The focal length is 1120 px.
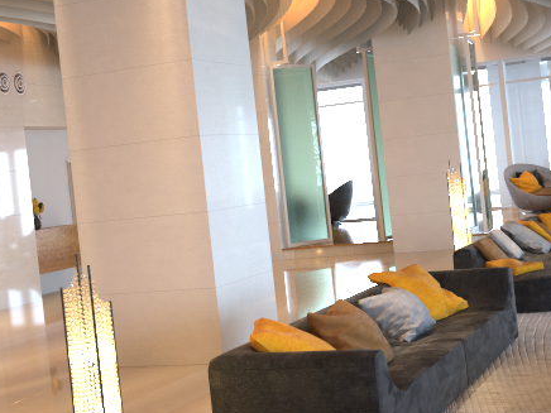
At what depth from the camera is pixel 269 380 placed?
560 cm

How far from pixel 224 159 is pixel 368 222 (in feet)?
52.4

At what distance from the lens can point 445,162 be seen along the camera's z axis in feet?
59.4

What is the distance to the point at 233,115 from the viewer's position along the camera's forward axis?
9.75 metres

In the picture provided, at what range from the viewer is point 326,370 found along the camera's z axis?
5492 mm

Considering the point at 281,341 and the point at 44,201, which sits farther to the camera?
the point at 44,201

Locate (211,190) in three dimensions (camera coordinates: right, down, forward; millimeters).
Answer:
(-528, -136, 9211)

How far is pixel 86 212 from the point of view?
9.54m

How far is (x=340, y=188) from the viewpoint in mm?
25439

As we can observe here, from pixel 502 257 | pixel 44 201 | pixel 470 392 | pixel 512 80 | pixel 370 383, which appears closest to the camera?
pixel 370 383

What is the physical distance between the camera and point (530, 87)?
2509cm

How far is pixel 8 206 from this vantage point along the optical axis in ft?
52.5

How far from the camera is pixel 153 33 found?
919 cm

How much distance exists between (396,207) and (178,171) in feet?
31.7

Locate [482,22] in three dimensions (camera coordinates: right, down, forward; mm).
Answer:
(4289, -3842, 23493)

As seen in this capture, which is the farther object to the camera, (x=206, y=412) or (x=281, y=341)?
(x=206, y=412)

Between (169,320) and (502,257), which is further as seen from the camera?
(502,257)

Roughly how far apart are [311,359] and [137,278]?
161 inches

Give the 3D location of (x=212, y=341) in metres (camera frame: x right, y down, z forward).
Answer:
(-0.51, 1.11, 9.17)

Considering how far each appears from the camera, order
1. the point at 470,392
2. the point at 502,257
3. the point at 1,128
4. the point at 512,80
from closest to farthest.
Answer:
the point at 470,392 → the point at 502,257 → the point at 1,128 → the point at 512,80

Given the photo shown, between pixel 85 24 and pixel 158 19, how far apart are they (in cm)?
70

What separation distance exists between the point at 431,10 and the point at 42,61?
6.15m

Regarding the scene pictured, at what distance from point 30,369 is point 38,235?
6.99 m
